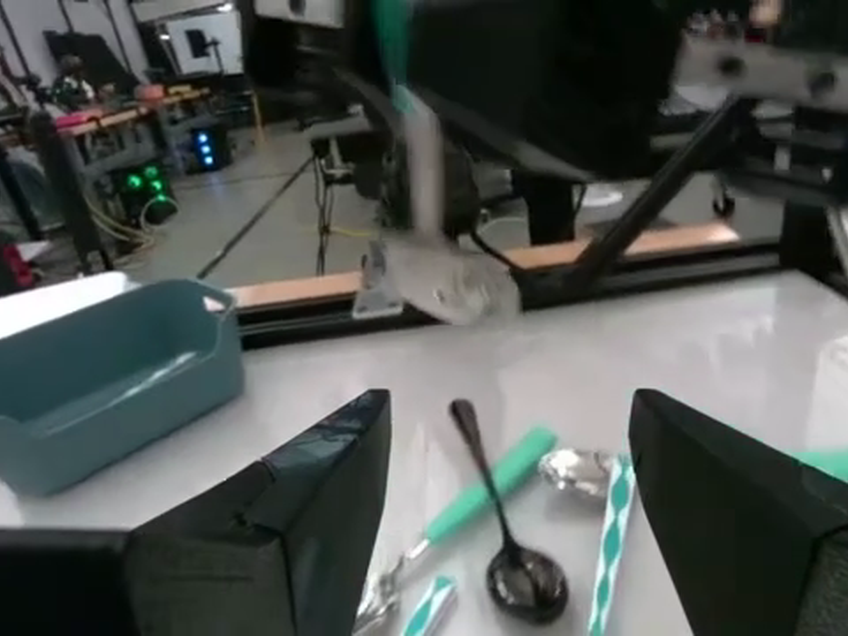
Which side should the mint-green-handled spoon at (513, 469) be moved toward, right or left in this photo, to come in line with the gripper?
Left.
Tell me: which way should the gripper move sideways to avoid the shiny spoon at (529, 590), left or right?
Left.
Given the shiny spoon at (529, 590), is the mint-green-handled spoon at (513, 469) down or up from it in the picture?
Up.
